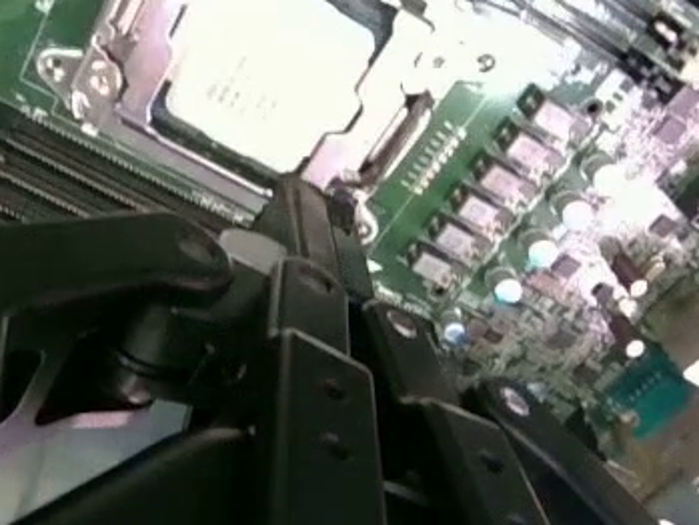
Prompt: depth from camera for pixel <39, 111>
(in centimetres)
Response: 20.2

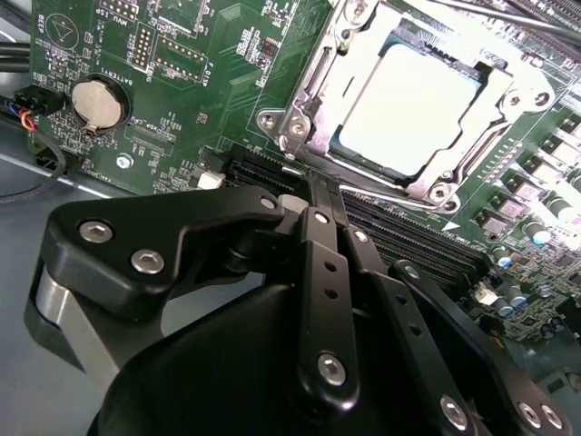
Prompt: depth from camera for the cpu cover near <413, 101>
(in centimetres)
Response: 13.6

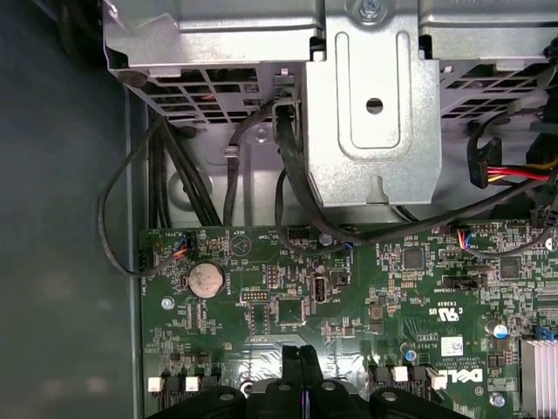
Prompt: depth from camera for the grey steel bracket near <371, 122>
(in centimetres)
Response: 12.3

